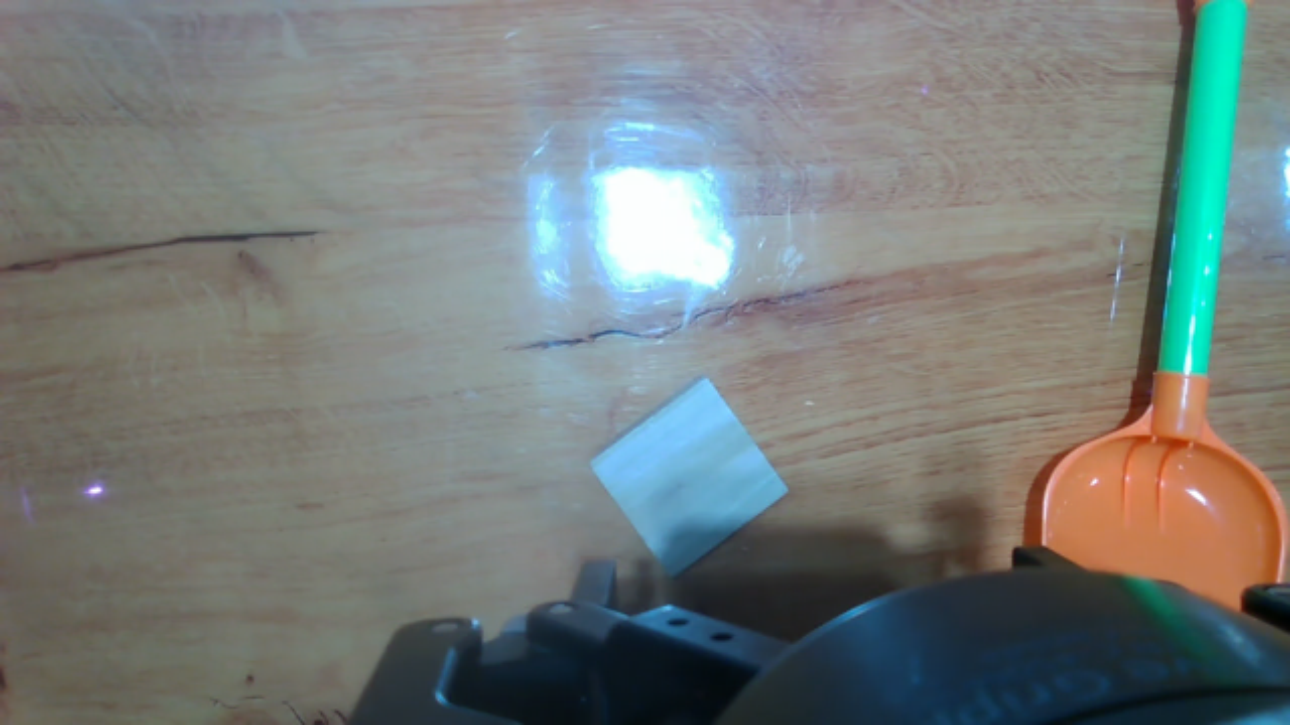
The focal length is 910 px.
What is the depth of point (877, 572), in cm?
42.8
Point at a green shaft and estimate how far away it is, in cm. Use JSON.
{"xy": [1202, 180], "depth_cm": 39.7}
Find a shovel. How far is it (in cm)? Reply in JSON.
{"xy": [1162, 506], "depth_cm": 41.9}
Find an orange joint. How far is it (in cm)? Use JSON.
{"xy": [1180, 395], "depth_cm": 39.5}
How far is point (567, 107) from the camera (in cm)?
42.6
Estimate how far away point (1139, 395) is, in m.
0.426
